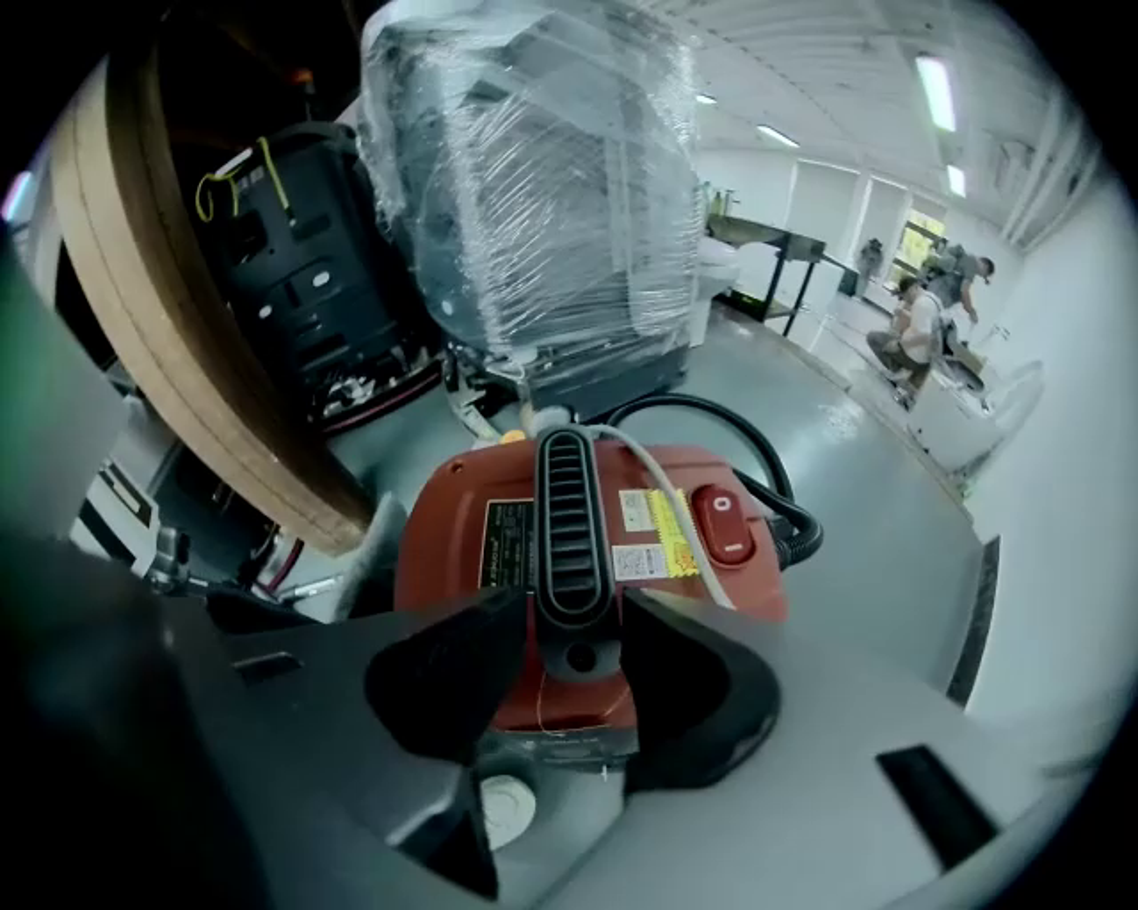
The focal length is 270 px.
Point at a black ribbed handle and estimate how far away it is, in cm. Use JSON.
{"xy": [569, 518], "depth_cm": 11.7}
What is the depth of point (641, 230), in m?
0.43
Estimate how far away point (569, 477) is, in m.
0.13
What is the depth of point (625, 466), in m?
0.16
